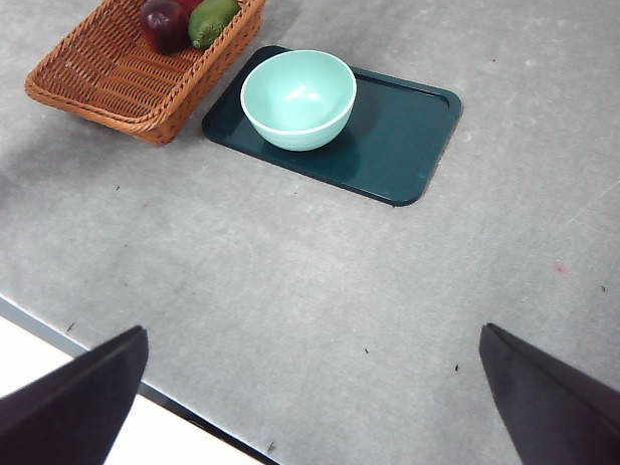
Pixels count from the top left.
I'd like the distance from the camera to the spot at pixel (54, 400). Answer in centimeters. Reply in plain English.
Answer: The camera is 9 centimeters from the spot at pixel (54, 400).
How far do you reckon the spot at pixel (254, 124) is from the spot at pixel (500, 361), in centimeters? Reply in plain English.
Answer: Best guess: 38 centimeters.
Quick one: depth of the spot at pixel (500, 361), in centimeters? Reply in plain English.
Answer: Approximately 11 centimeters.
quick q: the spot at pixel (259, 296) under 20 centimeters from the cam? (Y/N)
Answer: N
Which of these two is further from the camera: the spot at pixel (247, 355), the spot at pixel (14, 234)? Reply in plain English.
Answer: The spot at pixel (14, 234), I'd say.
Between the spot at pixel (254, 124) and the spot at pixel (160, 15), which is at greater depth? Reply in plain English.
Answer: I'd go with the spot at pixel (160, 15).
